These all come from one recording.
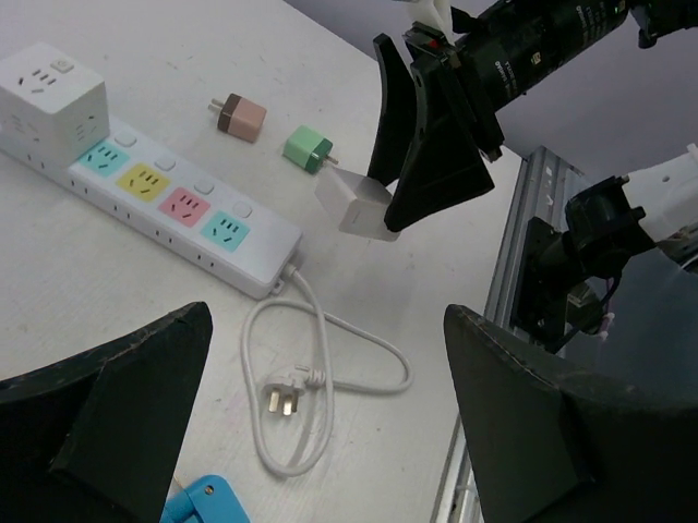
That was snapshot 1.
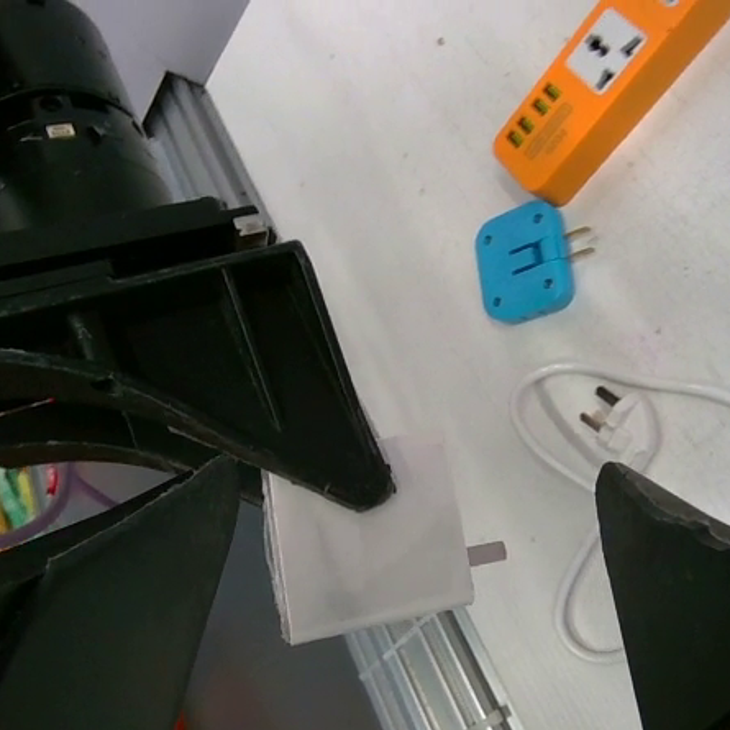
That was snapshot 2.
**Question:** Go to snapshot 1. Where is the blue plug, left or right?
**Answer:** left

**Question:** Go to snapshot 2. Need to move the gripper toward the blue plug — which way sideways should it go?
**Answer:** right

